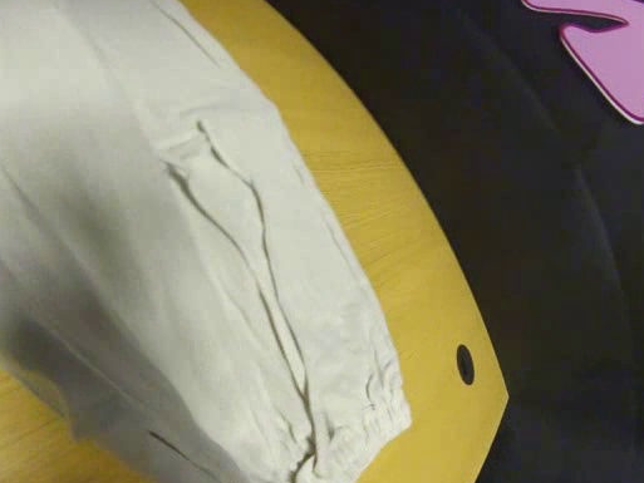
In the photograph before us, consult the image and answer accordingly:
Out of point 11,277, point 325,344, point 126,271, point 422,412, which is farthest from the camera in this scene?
point 422,412

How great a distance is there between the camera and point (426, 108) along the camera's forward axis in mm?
565

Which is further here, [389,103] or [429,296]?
[389,103]

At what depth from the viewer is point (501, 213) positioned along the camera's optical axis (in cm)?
55.2

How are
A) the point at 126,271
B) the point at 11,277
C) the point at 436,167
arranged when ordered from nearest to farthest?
1. the point at 11,277
2. the point at 126,271
3. the point at 436,167

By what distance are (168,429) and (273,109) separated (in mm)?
346

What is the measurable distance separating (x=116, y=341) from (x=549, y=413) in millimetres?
703

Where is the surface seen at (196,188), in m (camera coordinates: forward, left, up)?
(0.262, 0.082, 0.043)

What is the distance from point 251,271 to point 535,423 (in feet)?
2.06

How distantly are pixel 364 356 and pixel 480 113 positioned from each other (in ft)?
1.37

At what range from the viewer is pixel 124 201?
213mm

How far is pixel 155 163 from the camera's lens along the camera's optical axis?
0.24 metres

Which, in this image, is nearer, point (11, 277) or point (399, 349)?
point (11, 277)

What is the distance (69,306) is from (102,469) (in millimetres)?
91

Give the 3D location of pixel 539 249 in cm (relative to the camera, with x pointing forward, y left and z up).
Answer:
(52.9, -31.7, 0.6)

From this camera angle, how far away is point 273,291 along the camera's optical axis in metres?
0.27

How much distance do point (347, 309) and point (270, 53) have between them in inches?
16.64

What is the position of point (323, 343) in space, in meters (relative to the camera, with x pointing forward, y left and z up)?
(0.284, -0.002, -0.083)

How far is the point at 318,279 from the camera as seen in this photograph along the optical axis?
0.32 metres

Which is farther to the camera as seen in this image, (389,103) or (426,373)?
(389,103)

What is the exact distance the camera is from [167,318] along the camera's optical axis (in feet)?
0.65

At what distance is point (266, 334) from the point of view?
0.813 feet

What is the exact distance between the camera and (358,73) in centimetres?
61.4
